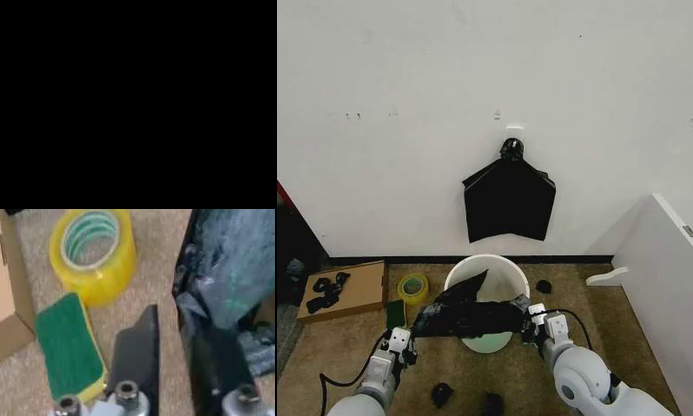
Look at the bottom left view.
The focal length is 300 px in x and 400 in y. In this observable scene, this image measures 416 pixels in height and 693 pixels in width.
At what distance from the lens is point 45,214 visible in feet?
1.695

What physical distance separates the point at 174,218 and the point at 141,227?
0.172 feet

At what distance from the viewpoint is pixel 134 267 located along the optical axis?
1.424 feet

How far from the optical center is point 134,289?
1.410 feet

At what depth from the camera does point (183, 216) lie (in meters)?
0.463

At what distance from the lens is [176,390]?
0.356 m

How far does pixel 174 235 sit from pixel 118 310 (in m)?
0.123

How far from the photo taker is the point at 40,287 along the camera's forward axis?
0.463 meters

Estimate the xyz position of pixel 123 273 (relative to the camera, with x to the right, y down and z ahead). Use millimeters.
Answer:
(-17, -40, 416)

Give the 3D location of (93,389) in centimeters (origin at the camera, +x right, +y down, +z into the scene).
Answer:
(-5.2, 7.0, 36.0)

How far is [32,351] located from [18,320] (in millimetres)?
42

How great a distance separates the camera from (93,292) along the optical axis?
1.354 ft

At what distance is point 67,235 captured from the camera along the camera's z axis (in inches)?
17.23

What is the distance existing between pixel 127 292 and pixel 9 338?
0.544 feet

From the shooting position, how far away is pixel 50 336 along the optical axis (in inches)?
15.60

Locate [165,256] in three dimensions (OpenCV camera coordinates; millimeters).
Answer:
(44, -63, 442)
